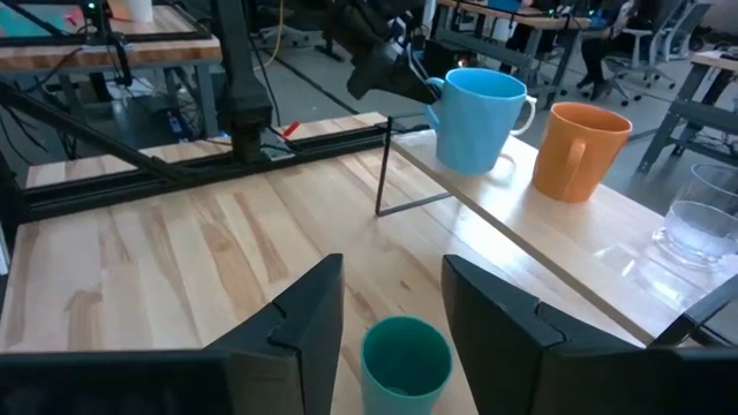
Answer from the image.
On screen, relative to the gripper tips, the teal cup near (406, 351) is lower.
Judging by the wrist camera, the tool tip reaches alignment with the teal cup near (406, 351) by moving down.
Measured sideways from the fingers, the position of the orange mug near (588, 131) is 221 mm to the right.
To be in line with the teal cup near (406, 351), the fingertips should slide 26 mm to the right.
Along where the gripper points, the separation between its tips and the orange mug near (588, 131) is 296 mm.
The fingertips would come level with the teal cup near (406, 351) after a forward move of 188 mm.
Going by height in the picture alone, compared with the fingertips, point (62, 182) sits higher.
